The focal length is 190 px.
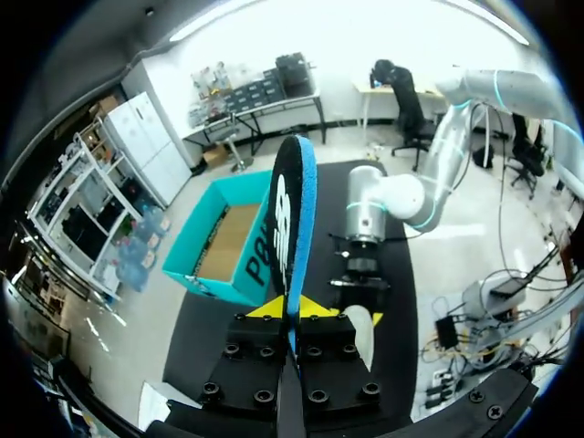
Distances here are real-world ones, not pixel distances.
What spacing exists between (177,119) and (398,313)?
373.1 centimetres

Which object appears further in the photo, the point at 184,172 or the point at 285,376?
the point at 184,172

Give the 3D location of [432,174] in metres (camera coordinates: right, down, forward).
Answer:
(0.340, -0.120, 0.370)

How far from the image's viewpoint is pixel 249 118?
291.3 centimetres

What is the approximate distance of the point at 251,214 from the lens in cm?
72.7

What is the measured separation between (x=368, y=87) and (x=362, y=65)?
0.45 metres

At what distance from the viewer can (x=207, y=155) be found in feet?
9.12

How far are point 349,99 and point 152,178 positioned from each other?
323.7 centimetres

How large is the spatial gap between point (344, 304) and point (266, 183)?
473 millimetres

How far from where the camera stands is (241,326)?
7.7cm

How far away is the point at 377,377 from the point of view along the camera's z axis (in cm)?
29.1

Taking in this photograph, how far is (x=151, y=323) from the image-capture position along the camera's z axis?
134.6cm

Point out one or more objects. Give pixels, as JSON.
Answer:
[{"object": "blue insole", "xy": [295, 210]}]

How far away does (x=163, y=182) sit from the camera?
253.6 cm

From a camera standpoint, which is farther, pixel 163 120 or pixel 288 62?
pixel 163 120

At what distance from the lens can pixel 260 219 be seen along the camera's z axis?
0.50 metres

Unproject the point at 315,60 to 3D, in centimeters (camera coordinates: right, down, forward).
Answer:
(31.7, -232.1, 199.4)
